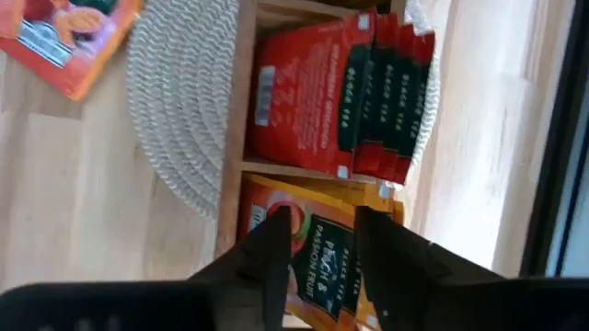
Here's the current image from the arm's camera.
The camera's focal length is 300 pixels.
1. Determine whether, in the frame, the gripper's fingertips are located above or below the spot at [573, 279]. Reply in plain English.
The gripper's fingertips appear above the spot at [573, 279] in the frame.
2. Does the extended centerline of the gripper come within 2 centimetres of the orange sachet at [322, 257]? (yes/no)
No
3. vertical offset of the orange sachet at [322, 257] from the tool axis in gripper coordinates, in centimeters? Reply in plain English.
The gripper's vertical error to the orange sachet at [322, 257], expressed in its own frame, is 3.2 centimetres down.
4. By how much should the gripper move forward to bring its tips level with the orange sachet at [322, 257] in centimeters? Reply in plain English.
Along the gripper's pointing direction, the orange sachet at [322, 257] lies ahead of the fingertips by 1.8 centimetres.
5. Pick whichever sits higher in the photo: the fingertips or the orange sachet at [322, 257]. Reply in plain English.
The fingertips are higher in the photo.
